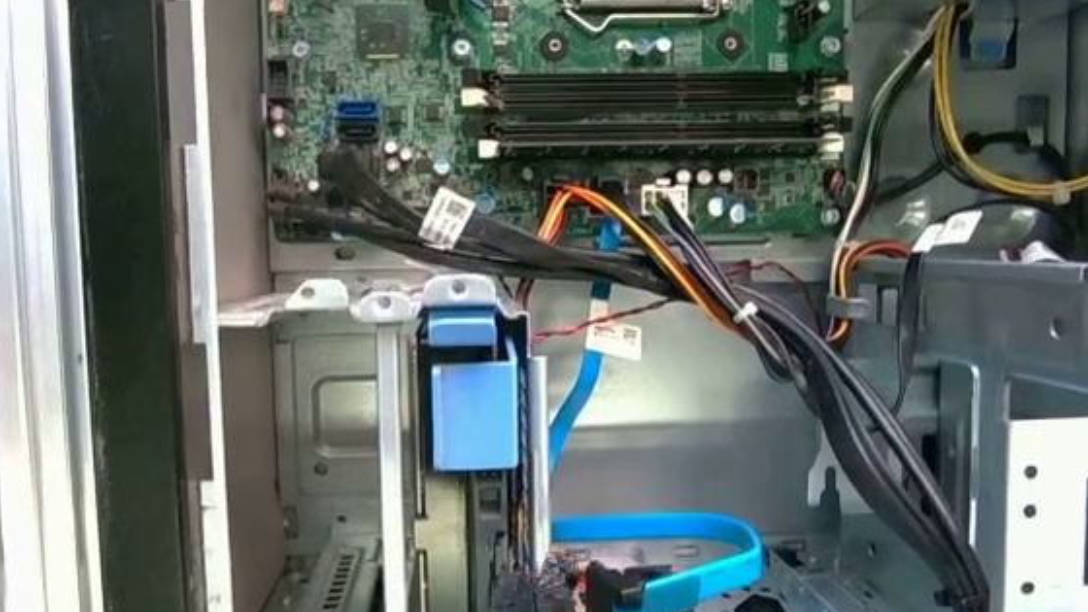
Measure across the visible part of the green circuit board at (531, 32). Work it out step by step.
Real span ≈ 24.1 cm
Endpoints: (267, 32), (842, 32)
Span in the image = 842 - 267 = 575 px
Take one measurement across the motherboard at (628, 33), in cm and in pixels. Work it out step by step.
Real span ≈ 24.1 cm
Endpoints: (267, 33), (842, 33)
Span in the image = 842 - 267 = 575 px
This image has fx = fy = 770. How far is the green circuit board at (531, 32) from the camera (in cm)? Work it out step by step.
Depth = focal length × real span / span in the image = 770 × 24.1 / 575 = 32.3 cm
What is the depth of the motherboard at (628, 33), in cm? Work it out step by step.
Depth = focal length × real span / span in the image = 770 × 24.1 / 575 = 32.3 cm
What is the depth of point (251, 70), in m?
0.31
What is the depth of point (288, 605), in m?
0.31
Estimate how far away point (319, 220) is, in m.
0.27
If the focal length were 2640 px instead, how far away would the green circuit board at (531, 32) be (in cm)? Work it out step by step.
Depth = focal length × real span / span in the image = 2640 × 24.1 / 575 = 110.7 cm
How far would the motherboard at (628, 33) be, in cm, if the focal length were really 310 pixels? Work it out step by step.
Depth = focal length × real span / span in the image = 310 × 24.1 / 575 = 13.0 cm
